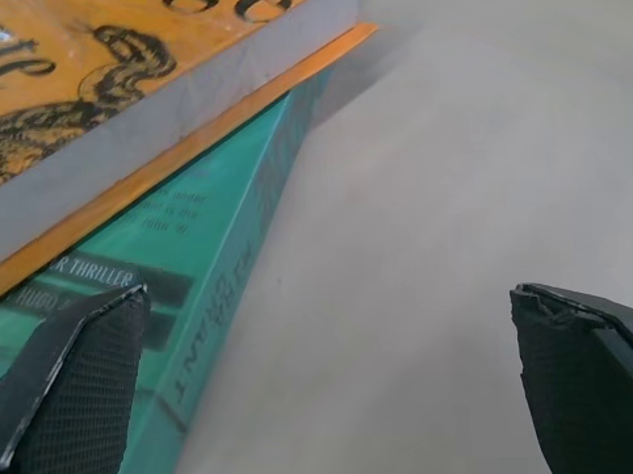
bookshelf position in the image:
bookshelf not found
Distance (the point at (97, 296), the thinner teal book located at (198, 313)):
51 mm
